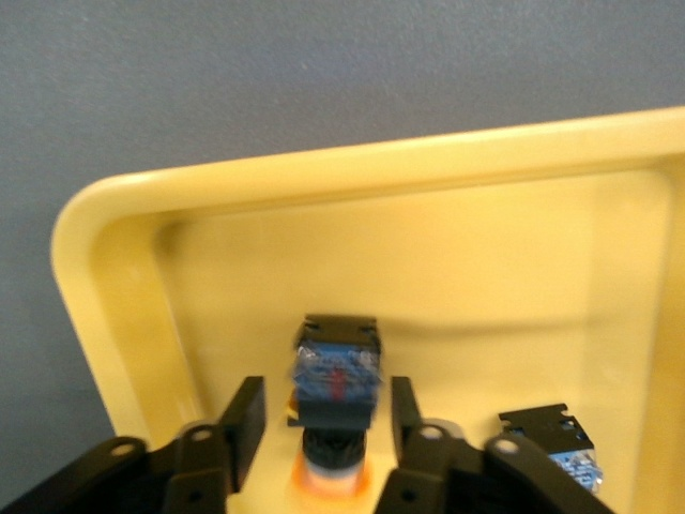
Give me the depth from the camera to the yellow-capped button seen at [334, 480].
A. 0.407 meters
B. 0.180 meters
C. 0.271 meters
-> B
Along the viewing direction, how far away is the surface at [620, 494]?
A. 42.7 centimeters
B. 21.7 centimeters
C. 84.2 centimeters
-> B
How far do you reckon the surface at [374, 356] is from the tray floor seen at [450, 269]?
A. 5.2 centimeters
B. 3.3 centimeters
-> A
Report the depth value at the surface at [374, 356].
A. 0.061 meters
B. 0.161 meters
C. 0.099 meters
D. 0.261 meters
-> B
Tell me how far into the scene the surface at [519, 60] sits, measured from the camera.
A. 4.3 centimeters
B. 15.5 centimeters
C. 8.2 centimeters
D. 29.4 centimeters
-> B
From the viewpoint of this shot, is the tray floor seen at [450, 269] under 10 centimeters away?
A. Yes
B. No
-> B
